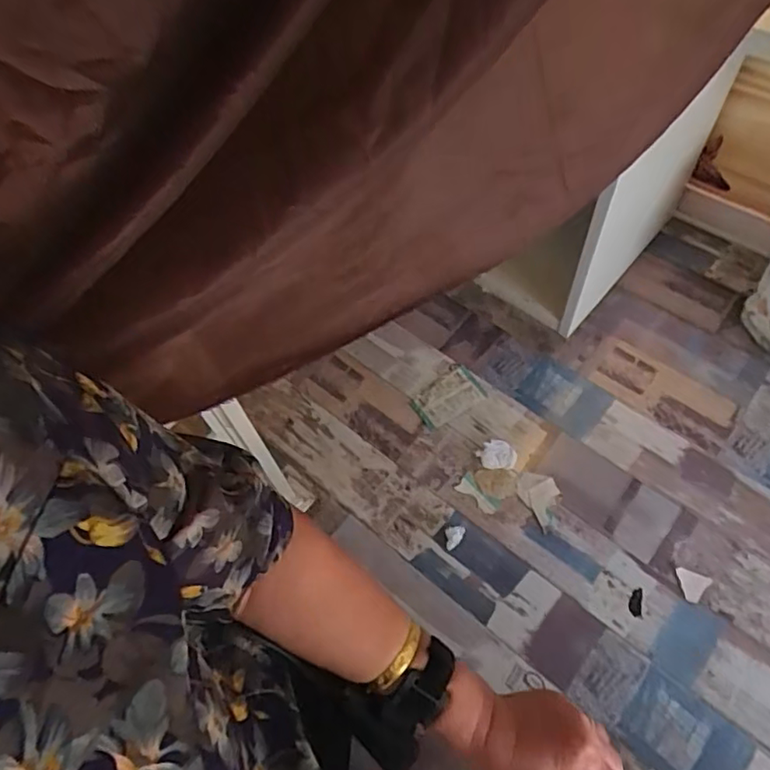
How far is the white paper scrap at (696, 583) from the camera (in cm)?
134.6
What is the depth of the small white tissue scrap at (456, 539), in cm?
142.9
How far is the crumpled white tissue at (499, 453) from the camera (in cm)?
154.9
